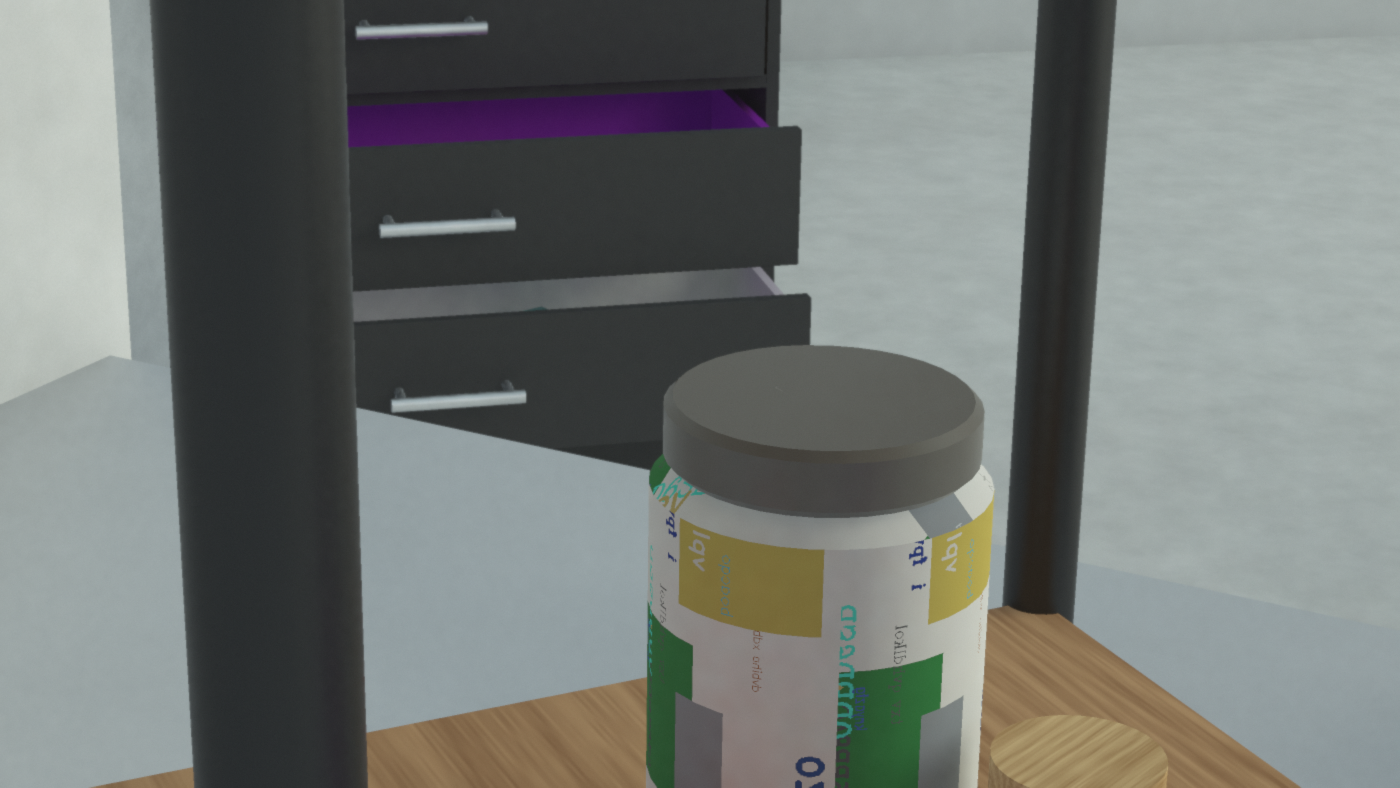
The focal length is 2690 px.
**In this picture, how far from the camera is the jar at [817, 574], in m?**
Roughly 0.559 m

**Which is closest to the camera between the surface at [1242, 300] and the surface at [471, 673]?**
The surface at [471, 673]

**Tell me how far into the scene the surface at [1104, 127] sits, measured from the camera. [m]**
Roughly 0.729 m

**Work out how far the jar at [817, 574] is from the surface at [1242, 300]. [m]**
Roughly 2.606 m

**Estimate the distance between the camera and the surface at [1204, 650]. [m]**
Roughly 0.789 m

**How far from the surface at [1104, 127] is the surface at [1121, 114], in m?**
Roughly 3.213 m

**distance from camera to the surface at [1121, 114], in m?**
Roughly 3.886 m

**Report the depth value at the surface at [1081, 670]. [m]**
Roughly 0.741 m

